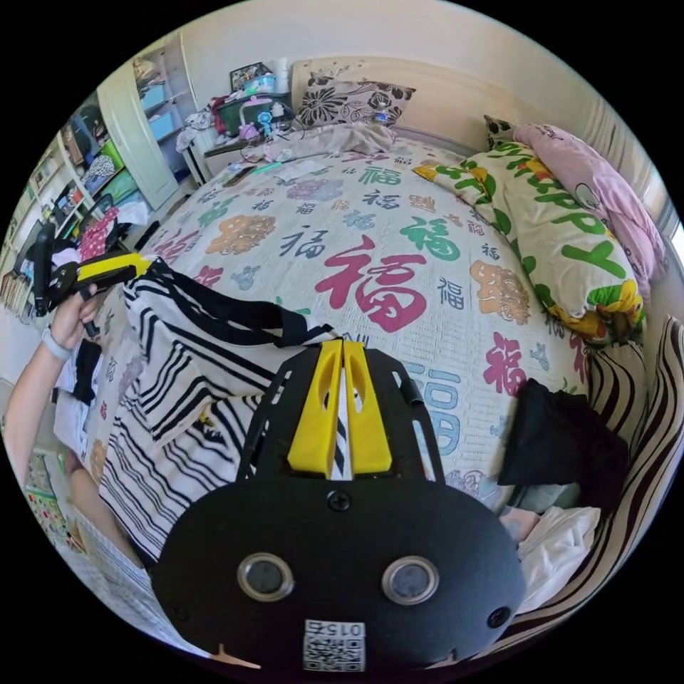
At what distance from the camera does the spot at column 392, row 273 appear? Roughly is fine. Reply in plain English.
In camera coordinates, the spot at column 392, row 273 has a depth of 41 centimetres.
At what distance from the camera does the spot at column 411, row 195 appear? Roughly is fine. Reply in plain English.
In camera coordinates, the spot at column 411, row 195 has a depth of 54 centimetres.
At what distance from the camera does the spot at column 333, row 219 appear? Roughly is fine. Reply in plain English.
In camera coordinates, the spot at column 333, row 219 has a depth of 48 centimetres.
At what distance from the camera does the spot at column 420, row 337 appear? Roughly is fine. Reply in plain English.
In camera coordinates, the spot at column 420, row 337 has a depth of 35 centimetres.
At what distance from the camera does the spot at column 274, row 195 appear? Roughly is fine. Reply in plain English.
In camera coordinates, the spot at column 274, row 195 has a depth of 56 centimetres.
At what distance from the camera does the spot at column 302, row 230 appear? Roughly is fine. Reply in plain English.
In camera coordinates, the spot at column 302, row 230 has a depth of 47 centimetres.
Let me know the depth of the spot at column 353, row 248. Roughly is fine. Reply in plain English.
Along the camera's viewing axis, the spot at column 353, row 248 is 44 centimetres out.
